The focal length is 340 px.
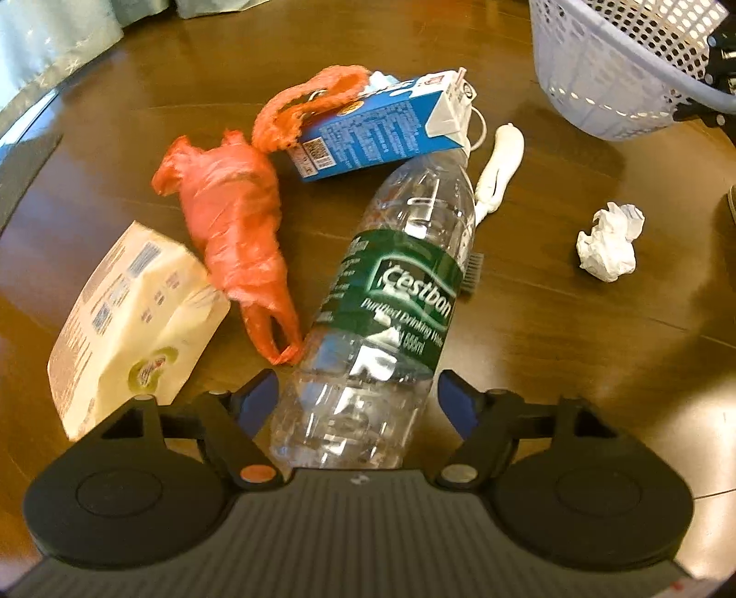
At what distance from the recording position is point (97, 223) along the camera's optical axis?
0.26m

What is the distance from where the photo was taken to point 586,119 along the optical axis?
24.6 centimetres

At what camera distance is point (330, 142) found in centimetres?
20.6

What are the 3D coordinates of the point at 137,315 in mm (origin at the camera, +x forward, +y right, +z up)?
(150, -115, -11)

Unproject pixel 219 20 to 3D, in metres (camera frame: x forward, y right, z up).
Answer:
(0.456, -0.268, 0.522)

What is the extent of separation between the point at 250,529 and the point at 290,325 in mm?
141

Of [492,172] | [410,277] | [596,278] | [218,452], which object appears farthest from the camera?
[492,172]

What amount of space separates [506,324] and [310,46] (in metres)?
0.40

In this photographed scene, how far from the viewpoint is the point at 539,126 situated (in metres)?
0.28

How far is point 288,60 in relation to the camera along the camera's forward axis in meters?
0.34

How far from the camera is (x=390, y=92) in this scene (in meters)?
0.18

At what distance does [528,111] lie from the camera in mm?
295

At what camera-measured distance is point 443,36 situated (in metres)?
0.36

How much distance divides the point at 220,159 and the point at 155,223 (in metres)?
0.10

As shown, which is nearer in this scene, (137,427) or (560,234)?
(137,427)

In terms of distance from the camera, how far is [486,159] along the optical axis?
26.5 centimetres

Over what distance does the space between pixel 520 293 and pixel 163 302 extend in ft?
0.72

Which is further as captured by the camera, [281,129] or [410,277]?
[281,129]

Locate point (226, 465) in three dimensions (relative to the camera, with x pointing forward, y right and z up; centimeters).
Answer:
(6.2, -2.8, -3.6)

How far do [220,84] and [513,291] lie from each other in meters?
0.39

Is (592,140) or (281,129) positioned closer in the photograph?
(281,129)

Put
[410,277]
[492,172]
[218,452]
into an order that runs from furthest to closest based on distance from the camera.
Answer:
1. [492,172]
2. [410,277]
3. [218,452]

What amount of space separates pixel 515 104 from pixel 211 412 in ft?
1.24
